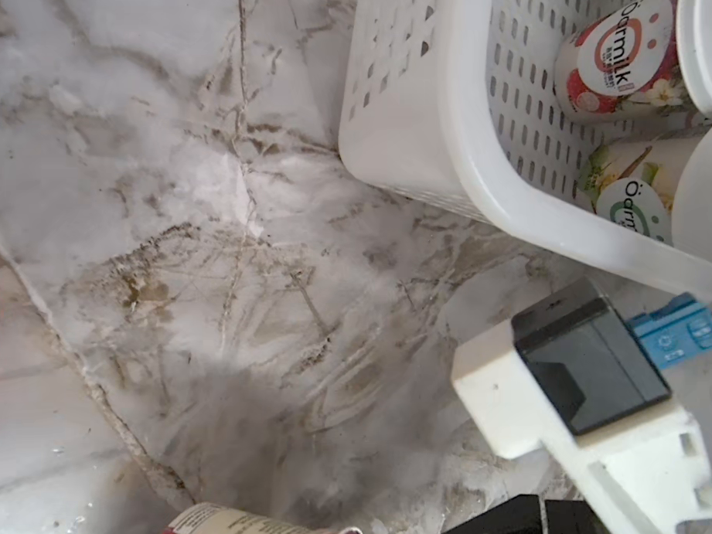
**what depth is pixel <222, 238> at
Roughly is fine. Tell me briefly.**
Its depth is about 8 in.

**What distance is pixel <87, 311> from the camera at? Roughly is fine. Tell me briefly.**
Roughly 7 in from the viewpoint.

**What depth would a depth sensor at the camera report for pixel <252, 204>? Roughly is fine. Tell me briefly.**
About 9 in from the camera.

